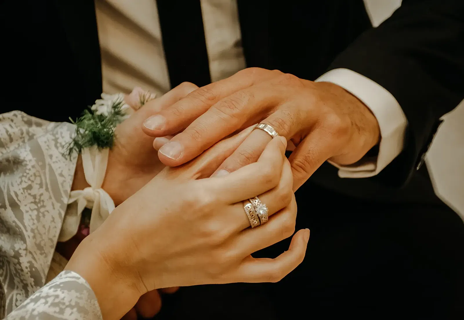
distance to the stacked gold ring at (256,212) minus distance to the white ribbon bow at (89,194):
-67 mm
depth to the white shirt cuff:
369 mm
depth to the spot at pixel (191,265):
282 mm
